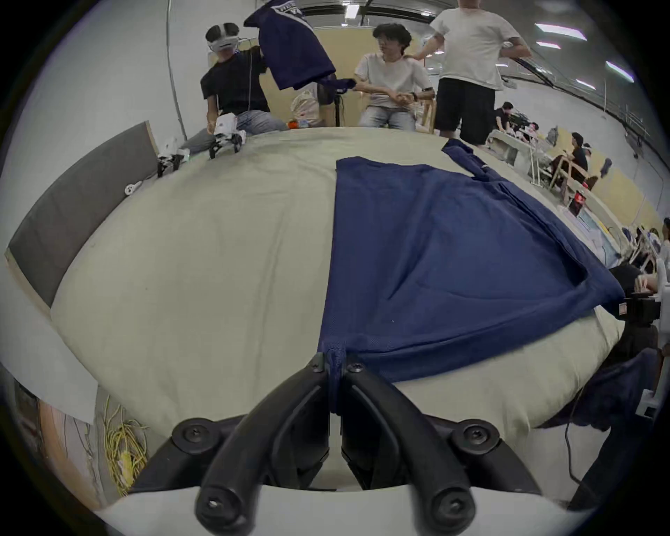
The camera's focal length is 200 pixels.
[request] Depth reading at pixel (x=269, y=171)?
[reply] 43.8 cm
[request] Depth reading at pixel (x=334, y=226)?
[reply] 27.2 cm
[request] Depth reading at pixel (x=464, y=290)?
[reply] 19.1 cm
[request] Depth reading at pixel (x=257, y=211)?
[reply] 31.5 cm
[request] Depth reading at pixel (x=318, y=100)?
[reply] 137.4 cm
